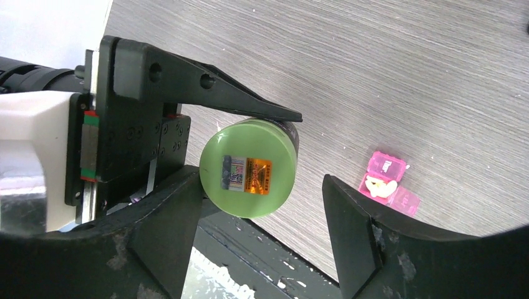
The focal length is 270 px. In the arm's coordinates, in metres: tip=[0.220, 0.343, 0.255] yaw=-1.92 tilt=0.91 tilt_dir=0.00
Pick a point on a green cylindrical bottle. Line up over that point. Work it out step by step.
Green cylindrical bottle: pixel (248, 158)
Where the gripper would land: (335, 155)
Error right in the image ≈ 0.001 m
Error up in the image ≈ 0.013 m
Image right, in the arm's axes = (cos(yaw), sin(yaw)) = (cos(-1.92), sin(-1.92)) = (-0.342, -0.940)
Image up, in the arm's axes = (-sin(yaw), cos(yaw)) = (0.940, -0.342)
Move = error right * image right + error up * image up = 0.001 * (-0.342, -0.940) + 0.013 * (0.940, -0.342) = (0.012, -0.005) m
Goal = tip + move = (0.220, 0.343) + (0.012, -0.005) = (0.232, 0.338) m
Distance to move = sqrt(0.012^2 + (-0.005)^2) = 0.013 m
Lined up before moving (within 0.02 m)? 0.013 < 0.02, so yes
